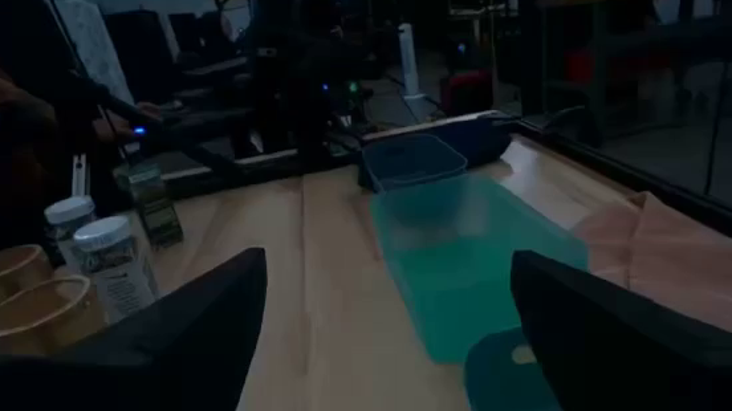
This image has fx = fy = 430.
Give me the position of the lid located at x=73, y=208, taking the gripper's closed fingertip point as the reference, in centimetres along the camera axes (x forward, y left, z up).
(32.8, 29.8, 0.1)
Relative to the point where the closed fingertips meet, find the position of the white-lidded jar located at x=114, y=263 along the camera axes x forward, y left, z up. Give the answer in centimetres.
(25.9, 21.7, -4.3)
